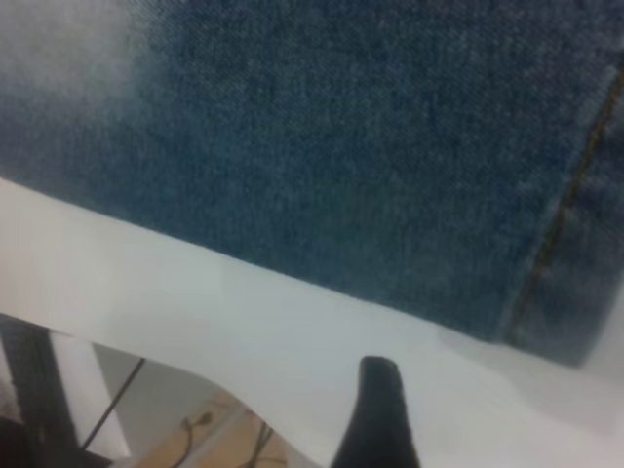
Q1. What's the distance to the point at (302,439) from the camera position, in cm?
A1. 20.7 cm

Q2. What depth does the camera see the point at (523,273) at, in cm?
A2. 13.8 cm

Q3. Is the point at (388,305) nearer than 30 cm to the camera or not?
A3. yep

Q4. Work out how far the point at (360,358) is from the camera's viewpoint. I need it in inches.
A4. 7.0 in

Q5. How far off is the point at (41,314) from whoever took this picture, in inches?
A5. 10.6 in

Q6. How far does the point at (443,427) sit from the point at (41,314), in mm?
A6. 188 mm

